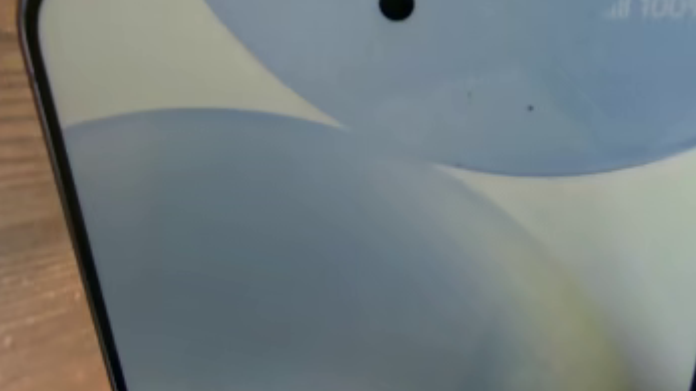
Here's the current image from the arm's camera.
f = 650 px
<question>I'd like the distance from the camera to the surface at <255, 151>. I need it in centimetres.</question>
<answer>The camera is 7.1 centimetres from the surface at <255, 151>.</answer>
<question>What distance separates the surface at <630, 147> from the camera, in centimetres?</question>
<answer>The camera is 6.4 centimetres from the surface at <630, 147>.</answer>
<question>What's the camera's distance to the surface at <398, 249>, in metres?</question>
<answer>It's roughly 0.074 metres from the lens.</answer>
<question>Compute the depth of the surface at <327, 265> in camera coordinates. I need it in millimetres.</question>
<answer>Around 76 millimetres.</answer>
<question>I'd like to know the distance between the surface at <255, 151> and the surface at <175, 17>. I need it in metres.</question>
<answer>Somewhere around 0.015 metres.</answer>
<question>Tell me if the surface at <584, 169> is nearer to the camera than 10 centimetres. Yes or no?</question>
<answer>yes</answer>
